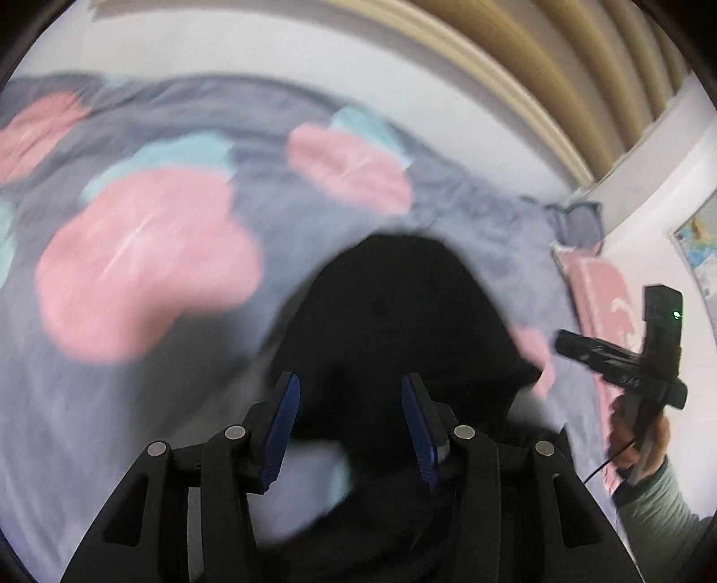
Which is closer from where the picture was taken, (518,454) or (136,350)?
(518,454)

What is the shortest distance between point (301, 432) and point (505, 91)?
2.117 feet

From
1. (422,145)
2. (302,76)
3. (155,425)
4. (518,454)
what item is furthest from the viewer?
(422,145)

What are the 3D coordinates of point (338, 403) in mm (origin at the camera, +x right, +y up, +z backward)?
(-15, -80, -195)

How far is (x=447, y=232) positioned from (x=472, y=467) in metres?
0.407

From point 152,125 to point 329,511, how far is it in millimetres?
456

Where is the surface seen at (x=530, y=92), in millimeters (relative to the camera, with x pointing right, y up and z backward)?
(377, 446, -385)

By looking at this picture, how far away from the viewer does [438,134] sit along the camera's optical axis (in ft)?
1.657

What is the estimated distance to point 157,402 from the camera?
145 mm

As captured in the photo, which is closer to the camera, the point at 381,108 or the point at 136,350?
the point at 136,350

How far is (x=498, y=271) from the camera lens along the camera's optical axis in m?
0.457

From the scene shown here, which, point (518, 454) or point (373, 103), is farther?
point (373, 103)

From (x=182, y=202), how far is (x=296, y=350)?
18.2 centimetres

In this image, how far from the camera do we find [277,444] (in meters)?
0.078

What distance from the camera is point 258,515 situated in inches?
5.62

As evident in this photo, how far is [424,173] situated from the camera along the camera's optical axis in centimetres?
45.1

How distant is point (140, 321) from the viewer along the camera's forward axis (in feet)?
0.528

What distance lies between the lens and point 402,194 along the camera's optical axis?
0.395 meters

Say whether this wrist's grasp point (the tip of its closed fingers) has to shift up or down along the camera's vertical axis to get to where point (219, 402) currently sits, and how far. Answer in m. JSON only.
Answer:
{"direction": "down", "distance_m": 0.041}

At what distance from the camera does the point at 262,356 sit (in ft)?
0.664

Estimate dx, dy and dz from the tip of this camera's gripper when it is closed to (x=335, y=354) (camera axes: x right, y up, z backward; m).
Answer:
(-0.017, -0.010, -0.081)

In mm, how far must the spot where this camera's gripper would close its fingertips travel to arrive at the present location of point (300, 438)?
99

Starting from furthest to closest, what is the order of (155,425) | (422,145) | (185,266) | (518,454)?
(422,145)
(185,266)
(155,425)
(518,454)

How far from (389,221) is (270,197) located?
158mm

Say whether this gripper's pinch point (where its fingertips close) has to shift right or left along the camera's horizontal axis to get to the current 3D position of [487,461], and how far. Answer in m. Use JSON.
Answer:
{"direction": "right", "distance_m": 0.036}

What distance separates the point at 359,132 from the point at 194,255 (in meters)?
0.333

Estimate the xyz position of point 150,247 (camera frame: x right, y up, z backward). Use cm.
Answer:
(-18.1, 4.3, -18.7)
